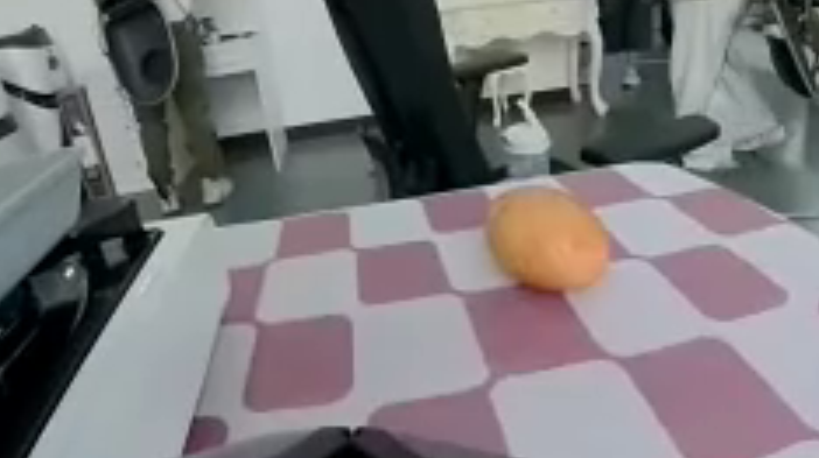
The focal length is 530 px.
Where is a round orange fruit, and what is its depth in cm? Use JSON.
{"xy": [551, 239], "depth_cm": 30.6}
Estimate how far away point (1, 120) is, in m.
2.415
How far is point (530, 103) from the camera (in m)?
3.431
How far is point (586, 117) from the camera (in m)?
3.127
